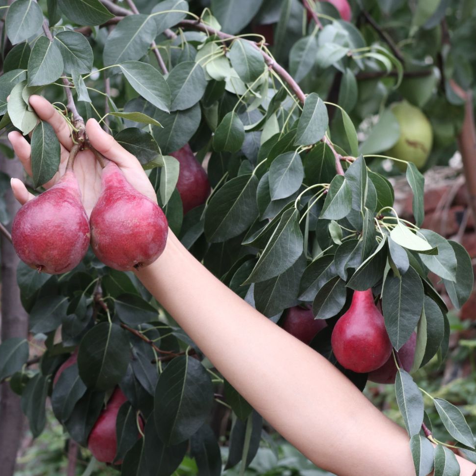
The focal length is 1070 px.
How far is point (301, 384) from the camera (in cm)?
97.0
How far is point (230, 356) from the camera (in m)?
0.981
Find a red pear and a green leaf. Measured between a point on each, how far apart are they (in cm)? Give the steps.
Red pear: pixel (126, 224), depth ≈ 85.7 cm
Green leaf: pixel (182, 400), depth ≈ 107.3 cm
Difference across the image ≈ 18.1 cm
Depth difference = 107.3 - 85.7 = 21.6 cm
Distance = √(difference across the image² + depth difference²) = √(18.1² + 21.6²) = 28.2 cm
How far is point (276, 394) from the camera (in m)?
0.978
